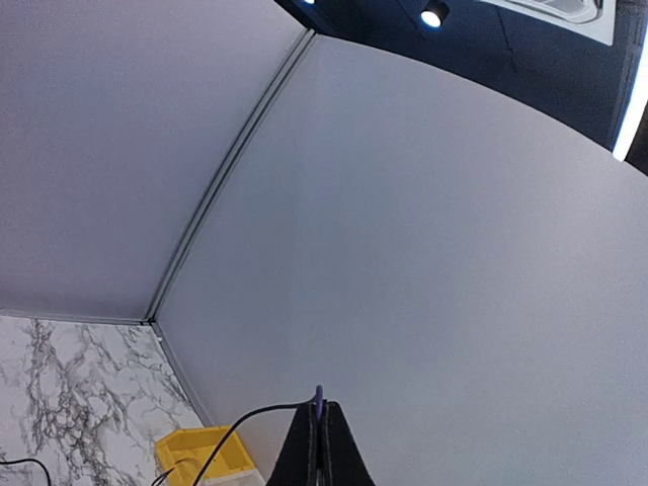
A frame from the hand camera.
Estimate the distance that separates the spot at pixel (x=54, y=372) and the spot at pixel (x=214, y=203). Measure in centimetres.

59.3 centimeters

Estimate the distance that separates the spot at pixel (x=156, y=295) and the spot at pixel (x=155, y=412). Measure in centimetres.

39.1 centimeters

Estimate the distance that separates the spot at pixel (x=440, y=433) and the spot at pixel (x=371, y=354). Measure in centimetres.

18.1 centimeters

